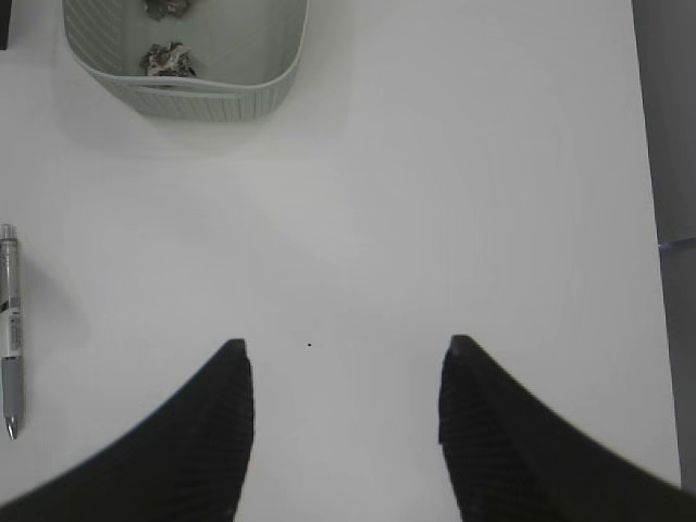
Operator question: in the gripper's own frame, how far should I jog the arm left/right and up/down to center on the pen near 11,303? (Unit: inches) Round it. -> It's 9 inches left and 5 inches down.
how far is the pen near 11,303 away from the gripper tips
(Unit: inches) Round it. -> It measures 14 inches.
